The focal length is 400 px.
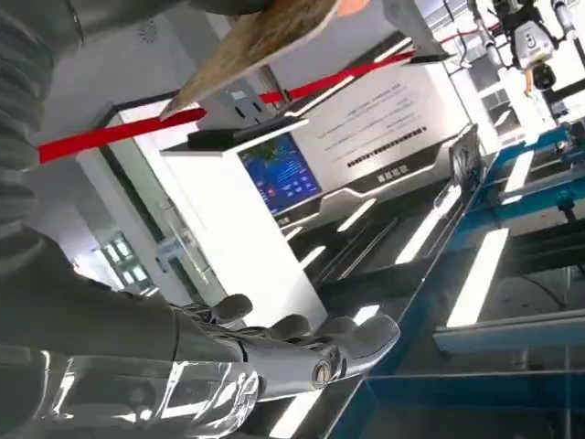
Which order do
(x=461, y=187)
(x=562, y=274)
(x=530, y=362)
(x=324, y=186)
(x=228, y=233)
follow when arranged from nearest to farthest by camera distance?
1. (x=530, y=362)
2. (x=562, y=274)
3. (x=228, y=233)
4. (x=461, y=187)
5. (x=324, y=186)

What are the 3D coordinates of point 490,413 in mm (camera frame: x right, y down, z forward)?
(1011, 994, 1974)

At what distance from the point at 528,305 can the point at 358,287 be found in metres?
1.52

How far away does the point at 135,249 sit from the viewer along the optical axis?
3.69 meters

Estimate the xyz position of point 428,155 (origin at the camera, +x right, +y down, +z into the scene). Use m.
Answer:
(1.991, -0.933, 5.762)

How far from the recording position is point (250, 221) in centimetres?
373.4

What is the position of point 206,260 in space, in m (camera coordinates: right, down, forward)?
(-0.724, 0.342, 3.340)

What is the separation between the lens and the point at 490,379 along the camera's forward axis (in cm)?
195.3

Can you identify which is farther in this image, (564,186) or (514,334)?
(564,186)

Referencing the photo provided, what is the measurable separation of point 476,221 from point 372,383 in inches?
89.12

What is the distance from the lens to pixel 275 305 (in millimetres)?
3617

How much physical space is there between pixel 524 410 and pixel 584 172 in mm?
2331

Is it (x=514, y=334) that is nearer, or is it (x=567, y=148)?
(x=514, y=334)

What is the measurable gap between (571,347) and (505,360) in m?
0.34

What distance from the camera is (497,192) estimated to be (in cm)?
402.7

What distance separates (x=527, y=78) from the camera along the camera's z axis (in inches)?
134.61

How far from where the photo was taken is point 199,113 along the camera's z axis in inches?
56.76

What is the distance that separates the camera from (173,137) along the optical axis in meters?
3.52

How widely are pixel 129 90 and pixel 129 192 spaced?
0.93 meters

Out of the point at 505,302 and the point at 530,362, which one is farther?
the point at 505,302

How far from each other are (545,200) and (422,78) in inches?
105.78

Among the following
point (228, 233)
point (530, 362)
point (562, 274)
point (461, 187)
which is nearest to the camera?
point (530, 362)

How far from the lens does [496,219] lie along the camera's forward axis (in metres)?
3.89
